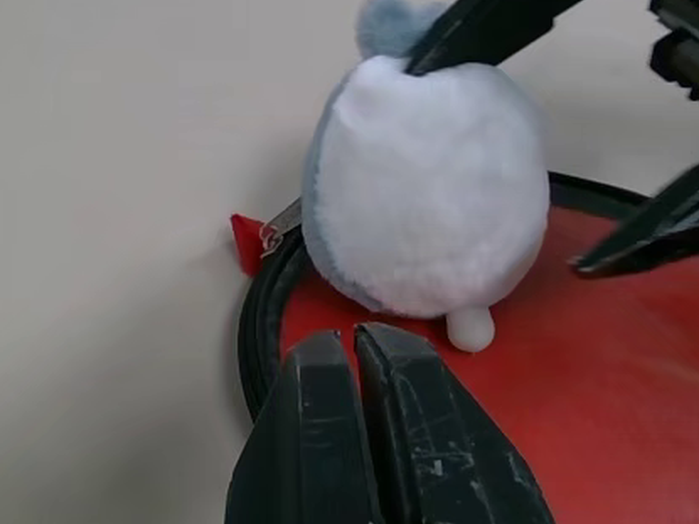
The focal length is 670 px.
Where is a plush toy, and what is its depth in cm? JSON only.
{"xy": [426, 179], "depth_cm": 17.8}
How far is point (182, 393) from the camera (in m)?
0.21
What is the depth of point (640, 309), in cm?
21.8
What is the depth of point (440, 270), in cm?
18.6
